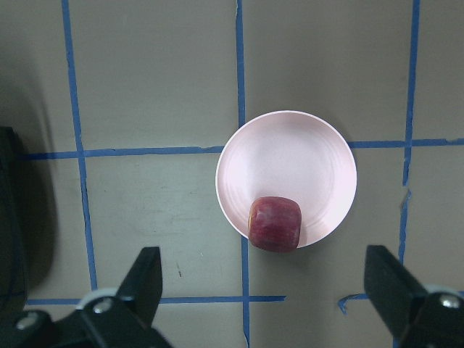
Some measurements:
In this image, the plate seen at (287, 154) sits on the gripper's right.
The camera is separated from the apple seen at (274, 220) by 43 centimeters.
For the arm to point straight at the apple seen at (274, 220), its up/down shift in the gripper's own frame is 8 centimeters down.
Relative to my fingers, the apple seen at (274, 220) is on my right.
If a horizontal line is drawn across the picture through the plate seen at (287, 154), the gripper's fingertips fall below it.
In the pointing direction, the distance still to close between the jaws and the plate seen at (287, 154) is 33 centimeters.
